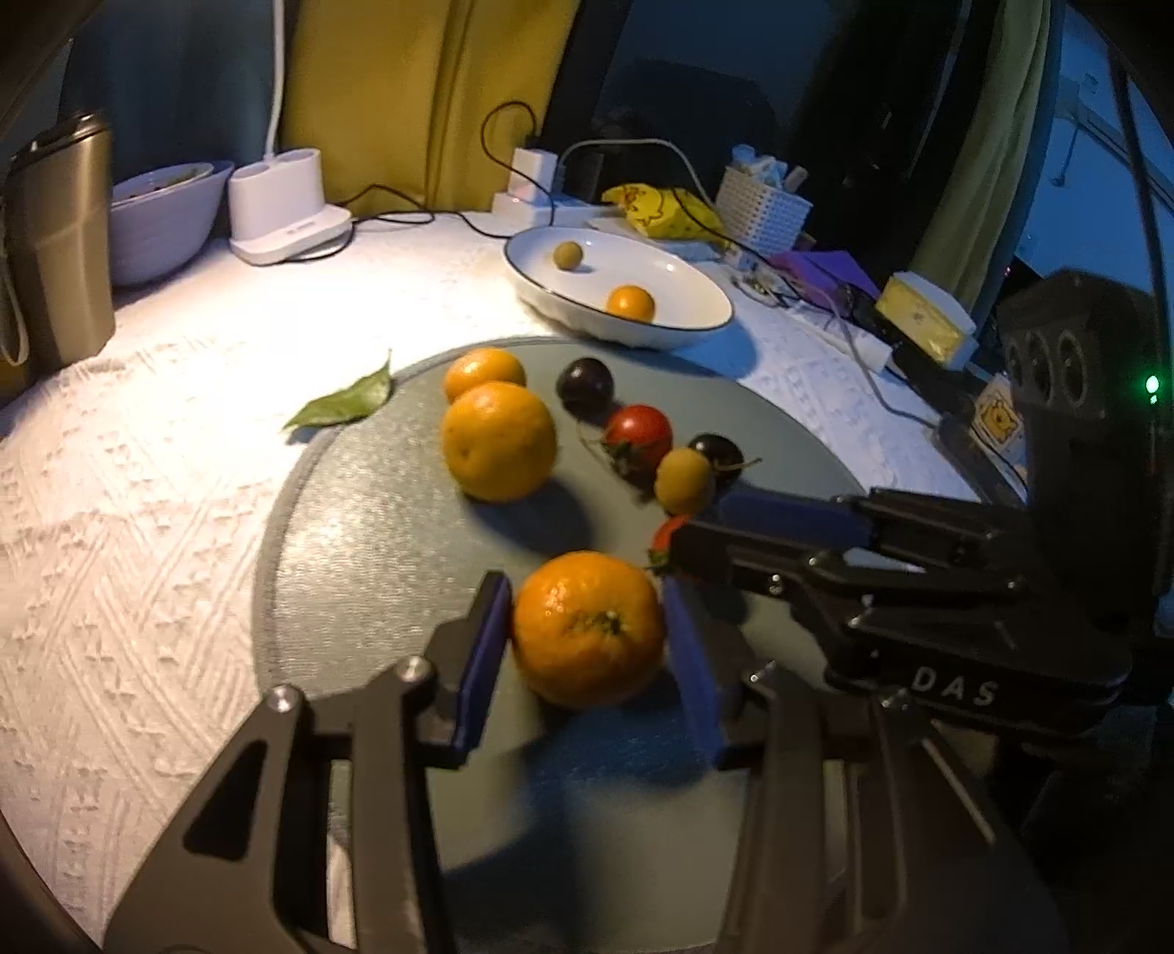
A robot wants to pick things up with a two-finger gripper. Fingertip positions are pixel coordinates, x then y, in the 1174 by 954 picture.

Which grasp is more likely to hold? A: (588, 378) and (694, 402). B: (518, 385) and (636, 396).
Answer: B

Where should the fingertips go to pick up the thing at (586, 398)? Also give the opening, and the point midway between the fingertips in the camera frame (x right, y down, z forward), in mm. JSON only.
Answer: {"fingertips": [[532, 407], [626, 391]], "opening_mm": 56, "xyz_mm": [-1, -38, 222]}

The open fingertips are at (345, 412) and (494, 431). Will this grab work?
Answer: No

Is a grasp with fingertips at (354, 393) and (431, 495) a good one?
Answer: No

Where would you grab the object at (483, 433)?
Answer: [[413, 456], [579, 482]]

